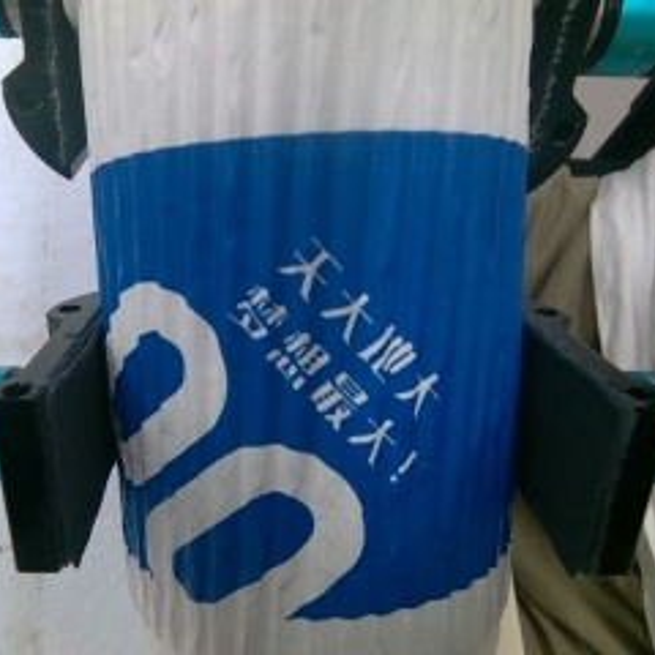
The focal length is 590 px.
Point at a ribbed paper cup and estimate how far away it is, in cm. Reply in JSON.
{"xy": [307, 126], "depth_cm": 5.8}
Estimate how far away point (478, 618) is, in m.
0.081
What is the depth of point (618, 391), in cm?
6.8
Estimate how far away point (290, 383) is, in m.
0.066
